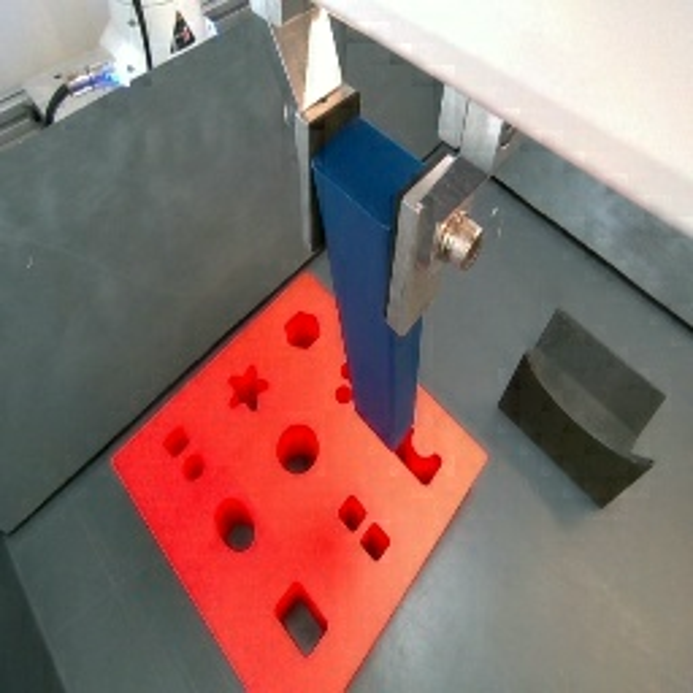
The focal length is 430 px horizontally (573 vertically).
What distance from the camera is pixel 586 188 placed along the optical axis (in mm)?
531

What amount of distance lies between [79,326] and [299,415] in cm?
21.3

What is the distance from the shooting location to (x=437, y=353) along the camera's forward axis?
472 millimetres

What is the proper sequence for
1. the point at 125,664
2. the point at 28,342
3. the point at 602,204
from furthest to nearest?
the point at 602,204 > the point at 28,342 > the point at 125,664

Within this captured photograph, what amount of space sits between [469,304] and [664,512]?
244 mm

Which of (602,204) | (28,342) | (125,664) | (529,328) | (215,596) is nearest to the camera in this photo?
(215,596)

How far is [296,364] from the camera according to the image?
15.86 inches

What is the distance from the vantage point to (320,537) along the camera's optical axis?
0.334m

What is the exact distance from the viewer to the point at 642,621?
1.177 ft

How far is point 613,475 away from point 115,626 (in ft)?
1.433

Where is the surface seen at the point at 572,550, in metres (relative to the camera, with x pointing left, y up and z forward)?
(-0.213, -0.138, 0.382)

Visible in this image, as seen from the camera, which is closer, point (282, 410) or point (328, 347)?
point (282, 410)

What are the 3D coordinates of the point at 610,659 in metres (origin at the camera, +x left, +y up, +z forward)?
(-0.224, -0.191, 0.345)

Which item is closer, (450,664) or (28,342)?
(450,664)

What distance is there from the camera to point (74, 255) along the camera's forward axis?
383 mm

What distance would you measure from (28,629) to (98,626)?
0.167ft

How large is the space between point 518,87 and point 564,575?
0.395 meters

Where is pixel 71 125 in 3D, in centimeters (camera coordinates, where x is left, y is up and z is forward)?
(23.8, 15.0, 37.5)

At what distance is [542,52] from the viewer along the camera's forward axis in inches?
2.56

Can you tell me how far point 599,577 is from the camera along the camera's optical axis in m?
0.373

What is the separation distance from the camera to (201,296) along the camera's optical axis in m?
0.450

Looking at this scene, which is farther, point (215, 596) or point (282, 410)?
point (282, 410)

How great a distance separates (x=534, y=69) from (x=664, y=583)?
44.4 centimetres
